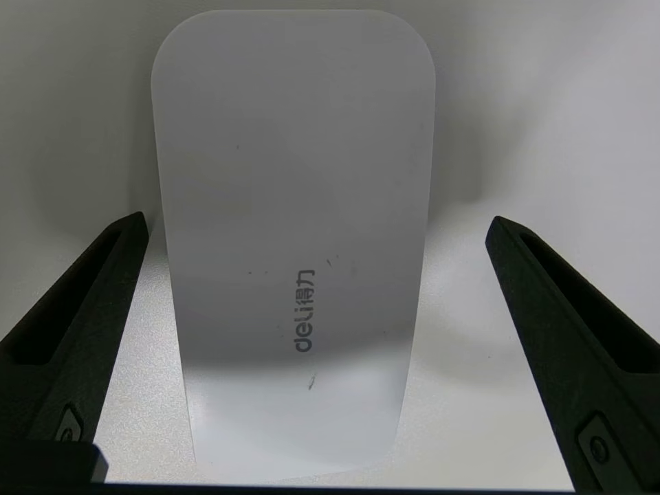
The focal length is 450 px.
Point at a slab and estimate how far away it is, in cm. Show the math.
Pixel: (291, 207)
Endpoints: (166, 246), (424, 243)
Size in the image = sqrt((424 - 166)**2 + (246 - 243)**2) = 258 px
True size ~ 5.8 cm
Distance from the camera = focal length * true size / size in the image = 450 * 5.8 / 258 = 10.1 cm
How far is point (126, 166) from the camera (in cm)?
11.6
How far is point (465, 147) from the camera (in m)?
0.130
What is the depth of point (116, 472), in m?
0.157
